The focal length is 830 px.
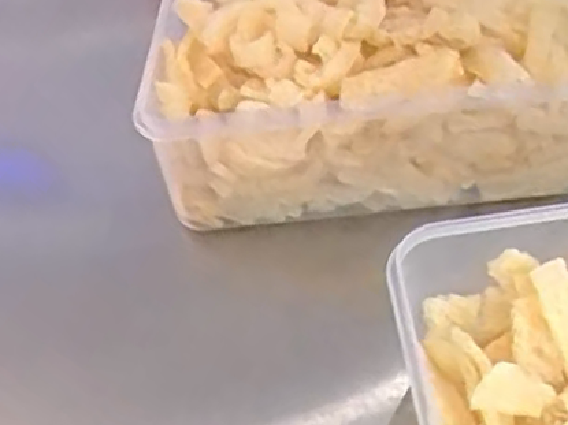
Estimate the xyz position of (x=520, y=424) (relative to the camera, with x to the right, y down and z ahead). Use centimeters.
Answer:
(11.9, 10.7, 41.2)

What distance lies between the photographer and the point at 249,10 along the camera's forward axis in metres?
0.62

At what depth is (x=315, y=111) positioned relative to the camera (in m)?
0.56

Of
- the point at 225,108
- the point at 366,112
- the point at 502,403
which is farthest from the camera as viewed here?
the point at 225,108

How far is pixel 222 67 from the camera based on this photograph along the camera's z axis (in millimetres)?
619

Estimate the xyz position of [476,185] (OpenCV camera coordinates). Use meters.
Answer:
(0.138, -0.020, 0.585)

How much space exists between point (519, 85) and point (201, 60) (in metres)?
0.24

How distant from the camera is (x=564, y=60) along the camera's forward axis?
0.56 m

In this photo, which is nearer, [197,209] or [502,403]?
[502,403]

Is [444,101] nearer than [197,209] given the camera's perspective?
Yes

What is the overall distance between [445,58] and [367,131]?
73mm

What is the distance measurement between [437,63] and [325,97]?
79 mm

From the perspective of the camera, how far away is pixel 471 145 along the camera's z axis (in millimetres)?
559

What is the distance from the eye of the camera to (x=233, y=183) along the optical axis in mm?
583

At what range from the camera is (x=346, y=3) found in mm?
595

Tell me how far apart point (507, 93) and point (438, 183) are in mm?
82

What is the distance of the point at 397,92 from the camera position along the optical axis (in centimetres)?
54.9

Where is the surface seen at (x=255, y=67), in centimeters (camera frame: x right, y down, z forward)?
(-2.1, -10.5, 59.9)

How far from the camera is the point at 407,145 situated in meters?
0.56

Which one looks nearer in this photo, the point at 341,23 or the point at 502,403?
the point at 502,403

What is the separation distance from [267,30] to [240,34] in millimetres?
20

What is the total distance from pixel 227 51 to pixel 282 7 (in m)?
0.05

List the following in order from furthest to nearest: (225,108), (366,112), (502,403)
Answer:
(225,108)
(366,112)
(502,403)
